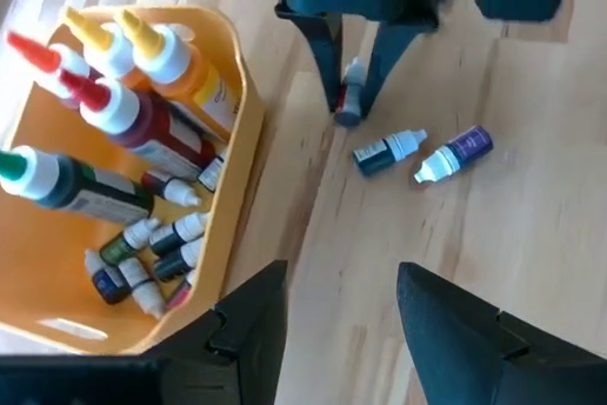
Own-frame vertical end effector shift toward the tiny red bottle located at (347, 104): up
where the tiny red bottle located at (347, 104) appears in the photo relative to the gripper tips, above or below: above
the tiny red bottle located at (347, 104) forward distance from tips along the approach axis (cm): 16.1
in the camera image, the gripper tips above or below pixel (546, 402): above
